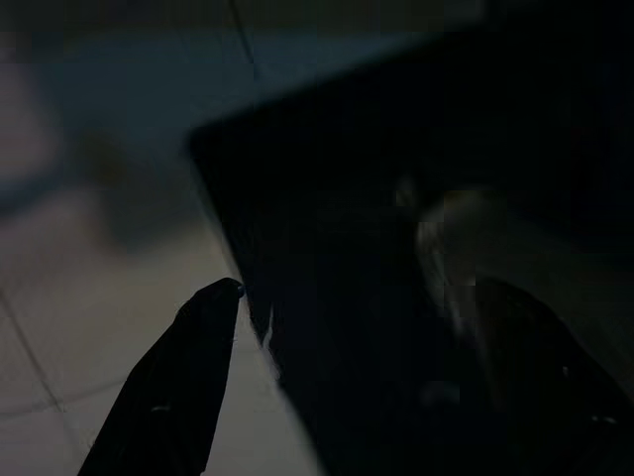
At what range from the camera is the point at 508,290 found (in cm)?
9.8

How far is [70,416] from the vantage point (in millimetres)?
692

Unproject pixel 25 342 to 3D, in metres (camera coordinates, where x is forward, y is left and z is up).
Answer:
(0.673, 0.507, -0.184)

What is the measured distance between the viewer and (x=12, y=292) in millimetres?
659

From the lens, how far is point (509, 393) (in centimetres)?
8.2

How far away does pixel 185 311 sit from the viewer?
94 millimetres

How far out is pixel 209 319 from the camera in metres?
0.091

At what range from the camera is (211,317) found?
0.092 meters

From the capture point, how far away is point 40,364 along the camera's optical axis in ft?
2.230

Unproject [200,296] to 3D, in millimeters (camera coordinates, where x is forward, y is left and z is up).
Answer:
(100, 31, -15)

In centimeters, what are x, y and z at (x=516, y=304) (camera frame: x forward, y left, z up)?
(9.3, -4.5, -1.6)

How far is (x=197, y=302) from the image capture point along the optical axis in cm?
9.5
